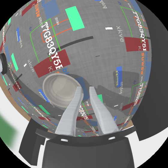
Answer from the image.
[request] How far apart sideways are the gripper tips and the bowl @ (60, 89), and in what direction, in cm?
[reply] Approximately 5.5 cm to the left.
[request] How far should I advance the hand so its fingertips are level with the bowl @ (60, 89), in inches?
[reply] 0.9 in forward.
